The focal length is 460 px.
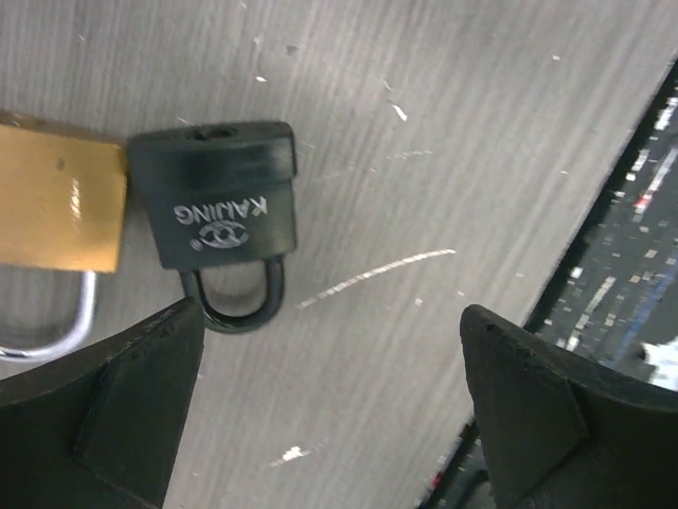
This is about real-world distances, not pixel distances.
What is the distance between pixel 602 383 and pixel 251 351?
0.167 meters

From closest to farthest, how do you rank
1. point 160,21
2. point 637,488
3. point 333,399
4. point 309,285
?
point 637,488 < point 160,21 < point 309,285 < point 333,399

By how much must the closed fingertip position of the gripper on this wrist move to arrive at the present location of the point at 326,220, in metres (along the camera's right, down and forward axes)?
(-0.002, -0.034, 0.052)

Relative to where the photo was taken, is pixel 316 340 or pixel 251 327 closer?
pixel 251 327

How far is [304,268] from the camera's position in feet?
0.684

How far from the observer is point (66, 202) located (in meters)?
0.158

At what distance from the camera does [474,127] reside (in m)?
0.198

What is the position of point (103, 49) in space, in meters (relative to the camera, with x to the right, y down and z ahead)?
(-0.080, -0.070, 0.155)

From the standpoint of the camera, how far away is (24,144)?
14.6 centimetres

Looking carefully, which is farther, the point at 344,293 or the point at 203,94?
the point at 344,293

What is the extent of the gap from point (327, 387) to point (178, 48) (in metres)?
0.172

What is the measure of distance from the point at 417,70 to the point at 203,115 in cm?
8.5

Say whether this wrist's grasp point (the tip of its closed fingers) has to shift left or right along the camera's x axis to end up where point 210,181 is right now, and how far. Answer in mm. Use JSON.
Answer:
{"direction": "left", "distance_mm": 40}

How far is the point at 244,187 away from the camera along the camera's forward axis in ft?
0.520

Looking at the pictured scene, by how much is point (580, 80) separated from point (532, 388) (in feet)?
0.535

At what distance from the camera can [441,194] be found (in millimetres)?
209

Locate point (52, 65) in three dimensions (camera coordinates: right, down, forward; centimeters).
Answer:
(-9.7, -6.4, 15.3)

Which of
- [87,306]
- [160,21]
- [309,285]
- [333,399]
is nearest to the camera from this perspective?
[160,21]

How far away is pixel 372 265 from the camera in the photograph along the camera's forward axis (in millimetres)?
216

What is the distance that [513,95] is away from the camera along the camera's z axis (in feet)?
0.645

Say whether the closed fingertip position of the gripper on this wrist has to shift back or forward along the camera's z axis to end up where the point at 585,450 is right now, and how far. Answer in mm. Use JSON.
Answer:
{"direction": "back", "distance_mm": 75}

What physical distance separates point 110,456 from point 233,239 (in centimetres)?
9.1

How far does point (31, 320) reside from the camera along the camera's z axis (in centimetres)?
18.9

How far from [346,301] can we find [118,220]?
0.351 feet

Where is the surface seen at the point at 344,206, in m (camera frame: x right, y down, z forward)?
(0.003, -0.021, 0.200)

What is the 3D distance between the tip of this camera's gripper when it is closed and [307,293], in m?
0.066

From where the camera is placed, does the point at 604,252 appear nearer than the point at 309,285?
No
